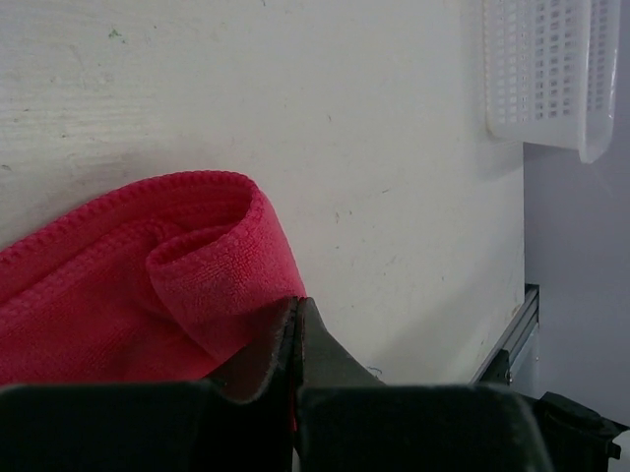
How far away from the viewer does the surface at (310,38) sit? Around 231 millimetres.
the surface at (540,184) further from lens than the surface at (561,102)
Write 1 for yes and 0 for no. 1
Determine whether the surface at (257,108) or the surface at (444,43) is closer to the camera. The surface at (257,108).
